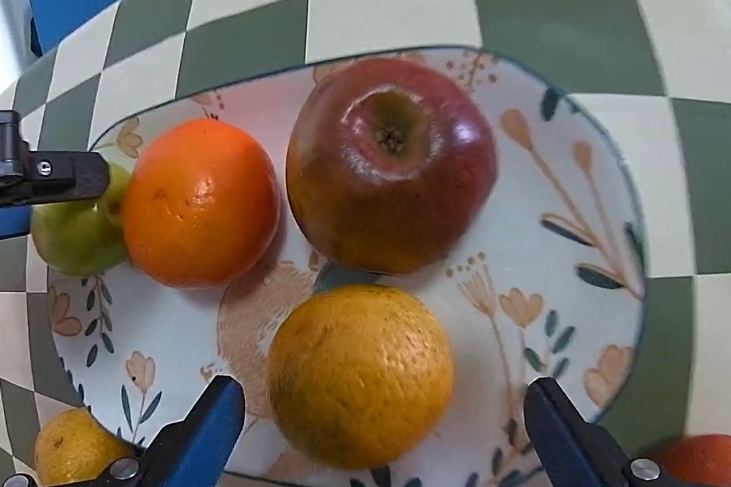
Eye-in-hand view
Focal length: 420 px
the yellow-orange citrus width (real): 0.053m.
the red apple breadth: 0.055m.
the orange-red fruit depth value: 0.099m.
